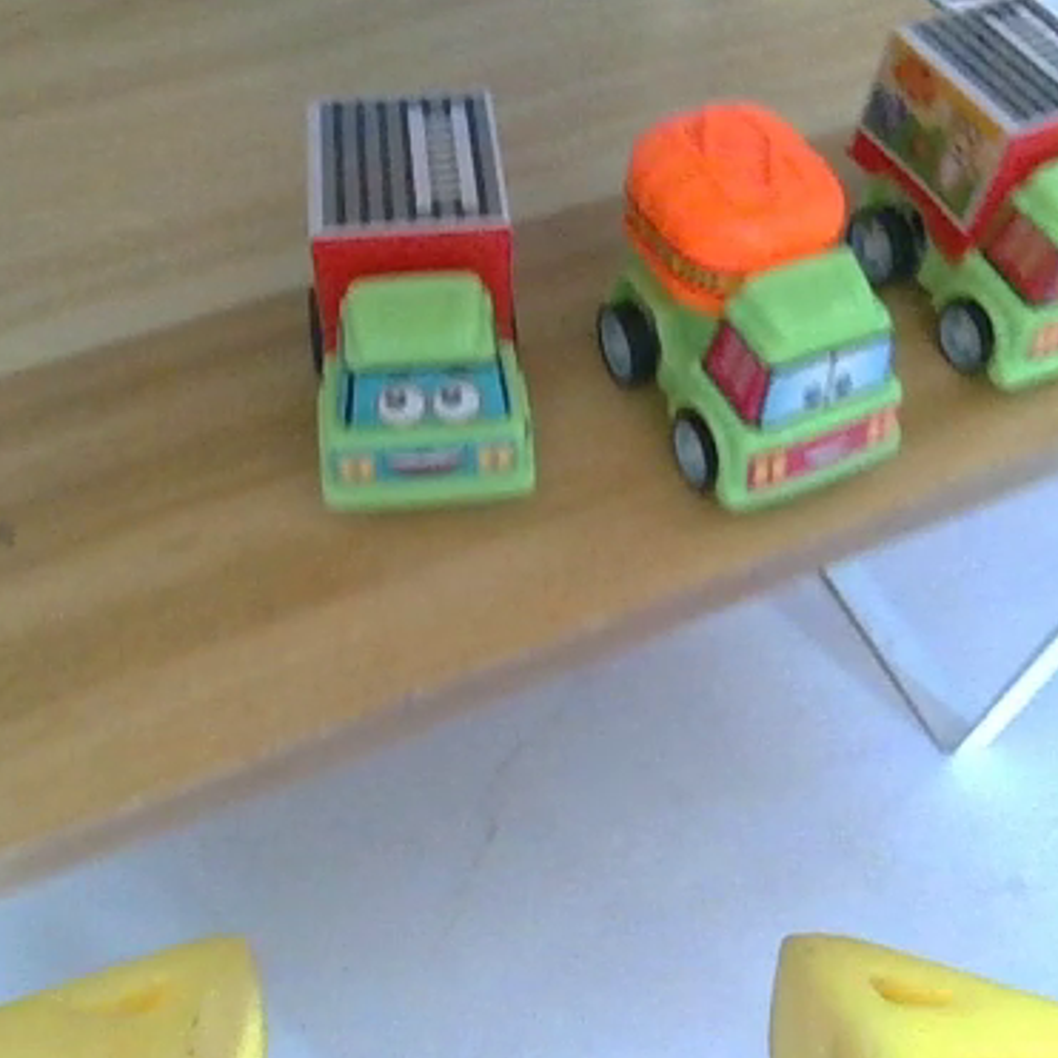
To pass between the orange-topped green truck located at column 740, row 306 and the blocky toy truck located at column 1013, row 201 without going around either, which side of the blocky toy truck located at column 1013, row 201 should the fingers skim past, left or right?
Left.
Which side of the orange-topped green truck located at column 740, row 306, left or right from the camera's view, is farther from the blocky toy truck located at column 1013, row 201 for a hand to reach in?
Left.
